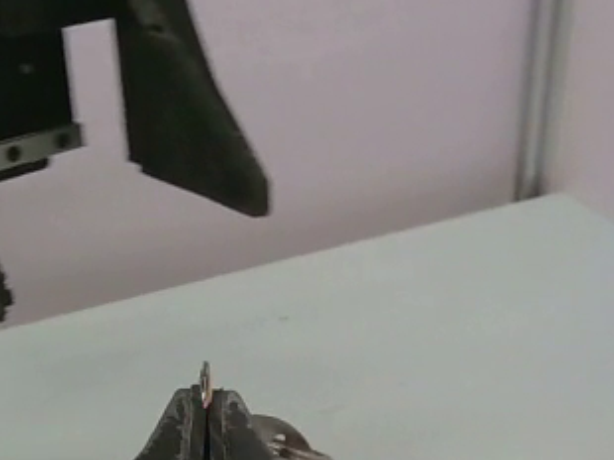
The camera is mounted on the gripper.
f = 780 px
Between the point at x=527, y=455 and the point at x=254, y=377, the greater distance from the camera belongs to the point at x=254, y=377.
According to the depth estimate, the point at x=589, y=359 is six hundred fifty-seven millimetres from the camera.
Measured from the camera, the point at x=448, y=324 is seven hundred twelve millimetres away.
